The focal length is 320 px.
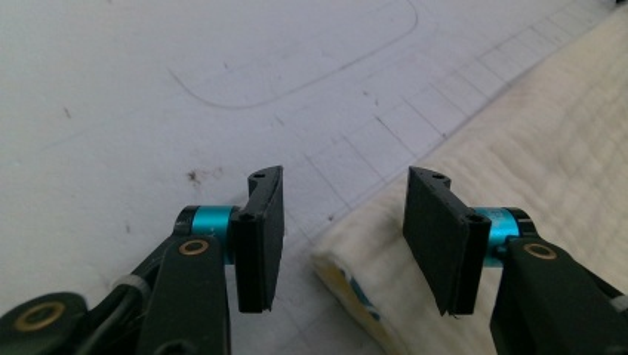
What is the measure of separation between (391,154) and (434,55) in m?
0.074

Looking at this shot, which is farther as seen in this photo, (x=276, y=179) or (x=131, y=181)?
(x=131, y=181)

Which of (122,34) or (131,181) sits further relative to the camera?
(122,34)

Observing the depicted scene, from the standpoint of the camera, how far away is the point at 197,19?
0.161 metres

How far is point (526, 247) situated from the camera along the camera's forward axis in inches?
2.68

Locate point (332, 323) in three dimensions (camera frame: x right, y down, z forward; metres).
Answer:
(0.006, 0.046, 0.102)

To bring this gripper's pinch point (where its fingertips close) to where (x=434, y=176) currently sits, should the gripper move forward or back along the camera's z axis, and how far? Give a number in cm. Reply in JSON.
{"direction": "back", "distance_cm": 2.1}

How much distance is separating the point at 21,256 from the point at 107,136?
1.89 inches

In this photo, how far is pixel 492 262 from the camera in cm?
7.7

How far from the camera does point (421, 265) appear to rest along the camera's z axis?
0.087 meters

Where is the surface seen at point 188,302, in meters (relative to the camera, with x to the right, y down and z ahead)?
(-0.021, 0.021, 0.053)

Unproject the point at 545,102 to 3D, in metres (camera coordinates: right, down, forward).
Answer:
(0.115, -0.037, 0.159)

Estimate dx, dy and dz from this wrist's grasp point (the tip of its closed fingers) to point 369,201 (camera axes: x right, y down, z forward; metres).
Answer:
(0.011, 0.001, 0.004)

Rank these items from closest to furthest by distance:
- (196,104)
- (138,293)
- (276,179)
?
(138,293), (276,179), (196,104)

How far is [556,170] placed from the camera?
143 millimetres

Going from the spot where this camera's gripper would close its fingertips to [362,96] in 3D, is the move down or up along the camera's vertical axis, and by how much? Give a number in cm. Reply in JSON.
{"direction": "up", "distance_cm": 4.5}

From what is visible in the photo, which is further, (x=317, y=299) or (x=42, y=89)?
(x=42, y=89)

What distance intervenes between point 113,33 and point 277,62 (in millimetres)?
77

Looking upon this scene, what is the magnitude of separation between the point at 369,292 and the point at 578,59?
192mm

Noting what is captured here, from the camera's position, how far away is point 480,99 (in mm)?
161

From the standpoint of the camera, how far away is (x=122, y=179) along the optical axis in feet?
0.378

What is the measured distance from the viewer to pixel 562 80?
172 mm

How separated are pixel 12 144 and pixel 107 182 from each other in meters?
0.038

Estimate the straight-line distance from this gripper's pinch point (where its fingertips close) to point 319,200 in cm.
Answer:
1.1

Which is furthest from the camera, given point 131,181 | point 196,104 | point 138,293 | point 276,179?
point 196,104

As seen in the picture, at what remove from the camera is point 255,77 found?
147mm

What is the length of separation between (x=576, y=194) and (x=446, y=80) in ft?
0.256
